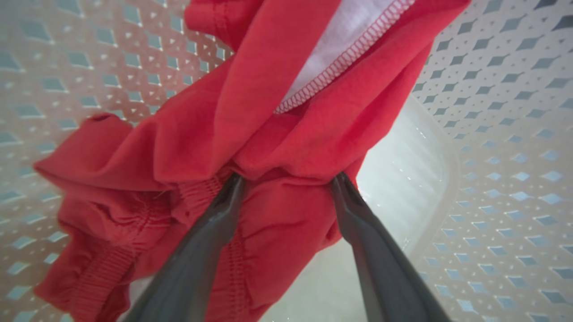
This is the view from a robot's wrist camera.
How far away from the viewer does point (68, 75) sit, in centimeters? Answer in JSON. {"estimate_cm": 8}
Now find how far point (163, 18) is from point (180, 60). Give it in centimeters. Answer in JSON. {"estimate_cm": 2}
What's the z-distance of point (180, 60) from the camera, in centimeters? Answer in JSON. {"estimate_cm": 11}
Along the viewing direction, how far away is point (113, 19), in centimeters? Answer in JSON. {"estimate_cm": 7}
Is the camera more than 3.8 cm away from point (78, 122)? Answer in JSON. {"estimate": true}
